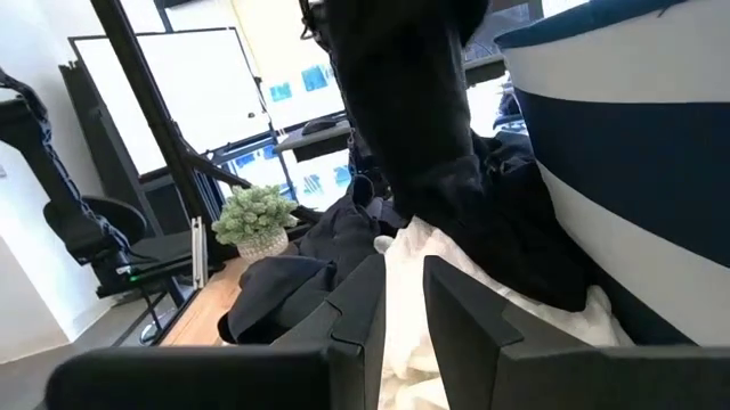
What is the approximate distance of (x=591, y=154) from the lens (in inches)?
7.45

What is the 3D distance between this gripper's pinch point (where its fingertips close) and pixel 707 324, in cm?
15.4

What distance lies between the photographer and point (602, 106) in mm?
157

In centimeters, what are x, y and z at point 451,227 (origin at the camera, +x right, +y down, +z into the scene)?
(6.8, 1.7, 30.9)

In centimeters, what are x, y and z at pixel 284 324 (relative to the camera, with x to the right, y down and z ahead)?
(-9.5, 13.2, 41.3)

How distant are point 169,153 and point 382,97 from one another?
1.993ft

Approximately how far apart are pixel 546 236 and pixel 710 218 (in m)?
0.174

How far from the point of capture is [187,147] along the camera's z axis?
733 millimetres

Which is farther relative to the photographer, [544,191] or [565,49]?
[544,191]

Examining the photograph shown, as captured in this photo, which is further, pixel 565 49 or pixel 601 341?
pixel 601 341

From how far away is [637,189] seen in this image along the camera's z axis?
0.534 feet

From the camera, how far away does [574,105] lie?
18.2 cm

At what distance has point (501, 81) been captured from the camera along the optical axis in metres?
1.143

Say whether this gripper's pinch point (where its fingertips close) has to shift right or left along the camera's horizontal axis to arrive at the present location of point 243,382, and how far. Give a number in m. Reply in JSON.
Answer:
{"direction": "left", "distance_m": 0.023}

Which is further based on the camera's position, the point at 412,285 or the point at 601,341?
the point at 412,285

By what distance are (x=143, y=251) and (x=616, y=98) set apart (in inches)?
39.06

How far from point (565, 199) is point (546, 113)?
0.077m

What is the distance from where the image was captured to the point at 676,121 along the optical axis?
120mm

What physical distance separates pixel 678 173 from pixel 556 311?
0.547ft

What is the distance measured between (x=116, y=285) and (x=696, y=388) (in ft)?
3.264

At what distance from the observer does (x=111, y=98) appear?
226.3 cm

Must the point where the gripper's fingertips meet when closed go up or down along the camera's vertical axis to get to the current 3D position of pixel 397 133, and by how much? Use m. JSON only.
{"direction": "up", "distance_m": 0.073}

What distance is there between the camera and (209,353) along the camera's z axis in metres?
0.035

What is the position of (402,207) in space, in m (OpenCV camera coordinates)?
(0.028, 0.001, 0.323)

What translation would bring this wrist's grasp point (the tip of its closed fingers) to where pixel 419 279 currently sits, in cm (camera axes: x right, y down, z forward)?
(3.3, 4.7, 22.0)

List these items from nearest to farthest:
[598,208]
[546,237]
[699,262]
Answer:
[699,262] → [598,208] → [546,237]

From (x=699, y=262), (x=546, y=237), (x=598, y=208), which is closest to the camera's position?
(x=699, y=262)
